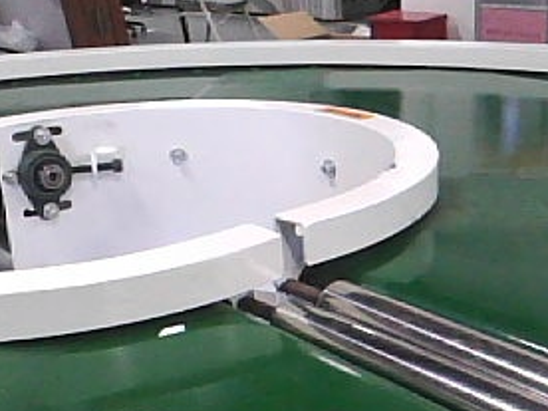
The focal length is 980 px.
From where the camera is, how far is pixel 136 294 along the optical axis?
2.050 feet

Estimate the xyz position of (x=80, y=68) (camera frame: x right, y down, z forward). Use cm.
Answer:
(-33.0, -23.4, 169.6)

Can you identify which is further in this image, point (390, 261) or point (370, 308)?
point (390, 261)

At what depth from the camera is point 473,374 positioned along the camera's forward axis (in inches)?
21.64

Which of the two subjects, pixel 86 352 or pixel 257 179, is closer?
pixel 86 352

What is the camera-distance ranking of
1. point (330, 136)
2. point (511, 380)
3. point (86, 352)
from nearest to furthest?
point (511, 380) < point (86, 352) < point (330, 136)

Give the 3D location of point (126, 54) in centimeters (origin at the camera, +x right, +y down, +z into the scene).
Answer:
(-26.1, -26.7, 175.4)

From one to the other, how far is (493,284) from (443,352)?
122mm

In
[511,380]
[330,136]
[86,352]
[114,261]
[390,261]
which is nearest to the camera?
[511,380]

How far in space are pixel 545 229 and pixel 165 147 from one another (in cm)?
51.8

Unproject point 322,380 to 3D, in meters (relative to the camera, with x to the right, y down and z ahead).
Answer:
(0.028, 0.100, 0.553)

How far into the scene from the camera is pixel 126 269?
63.4 centimetres

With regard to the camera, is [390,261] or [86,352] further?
[390,261]

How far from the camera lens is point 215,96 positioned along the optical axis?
1.479 m

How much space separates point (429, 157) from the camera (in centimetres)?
85.9

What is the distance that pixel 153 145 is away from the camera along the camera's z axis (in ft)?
3.818

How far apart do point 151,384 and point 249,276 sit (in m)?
0.130

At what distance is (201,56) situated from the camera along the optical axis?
5.700ft

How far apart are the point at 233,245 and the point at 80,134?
21.08 inches

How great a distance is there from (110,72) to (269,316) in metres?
1.133

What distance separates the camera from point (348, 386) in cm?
54.3

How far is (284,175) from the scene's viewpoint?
111.7 centimetres

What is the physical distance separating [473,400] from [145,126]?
28.33 inches
